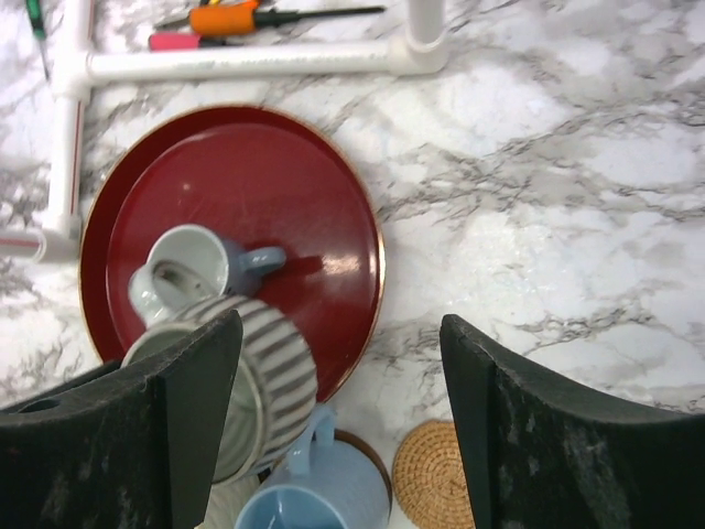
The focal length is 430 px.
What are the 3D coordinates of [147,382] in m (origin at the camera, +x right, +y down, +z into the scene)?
(-0.043, 0.024, 0.087)

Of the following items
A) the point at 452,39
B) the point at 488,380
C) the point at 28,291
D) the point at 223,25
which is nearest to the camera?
the point at 488,380

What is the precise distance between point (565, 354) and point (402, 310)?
0.445 feet

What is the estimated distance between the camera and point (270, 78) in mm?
413

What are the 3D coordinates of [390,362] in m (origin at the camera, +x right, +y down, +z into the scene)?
(0.030, 0.082, 0.376)

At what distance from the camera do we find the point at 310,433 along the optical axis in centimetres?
30.7

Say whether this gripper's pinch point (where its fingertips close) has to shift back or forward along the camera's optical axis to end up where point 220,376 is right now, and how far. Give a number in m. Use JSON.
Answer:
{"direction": "back", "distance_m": 0.021}

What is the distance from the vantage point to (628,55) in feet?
1.131

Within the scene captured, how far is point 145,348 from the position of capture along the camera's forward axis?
22.1 cm

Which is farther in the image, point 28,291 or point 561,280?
point 28,291

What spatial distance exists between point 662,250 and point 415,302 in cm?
19.6

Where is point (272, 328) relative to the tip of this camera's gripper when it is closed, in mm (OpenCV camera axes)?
(-39, 14, 85)

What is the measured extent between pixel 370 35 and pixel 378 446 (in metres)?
0.369

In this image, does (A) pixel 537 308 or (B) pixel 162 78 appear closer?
(A) pixel 537 308

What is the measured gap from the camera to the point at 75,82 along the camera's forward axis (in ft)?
1.412

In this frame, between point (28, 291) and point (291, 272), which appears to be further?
point (28, 291)

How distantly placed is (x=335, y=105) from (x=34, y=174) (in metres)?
0.347

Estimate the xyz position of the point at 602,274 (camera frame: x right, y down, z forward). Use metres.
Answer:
(0.196, 0.006, 0.341)

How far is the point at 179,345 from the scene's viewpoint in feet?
0.365

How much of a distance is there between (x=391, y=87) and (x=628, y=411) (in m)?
0.370

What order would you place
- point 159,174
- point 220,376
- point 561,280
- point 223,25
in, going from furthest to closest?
point 159,174 > point 223,25 > point 561,280 > point 220,376

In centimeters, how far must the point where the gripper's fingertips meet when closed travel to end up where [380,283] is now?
20.5

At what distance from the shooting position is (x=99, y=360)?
1.444 ft

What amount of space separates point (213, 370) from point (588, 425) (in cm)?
9.7

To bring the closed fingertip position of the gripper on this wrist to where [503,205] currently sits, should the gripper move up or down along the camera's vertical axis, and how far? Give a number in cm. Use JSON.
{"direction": "up", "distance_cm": 7.1}

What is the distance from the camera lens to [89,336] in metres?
0.411

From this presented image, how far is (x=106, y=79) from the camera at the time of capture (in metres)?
0.434
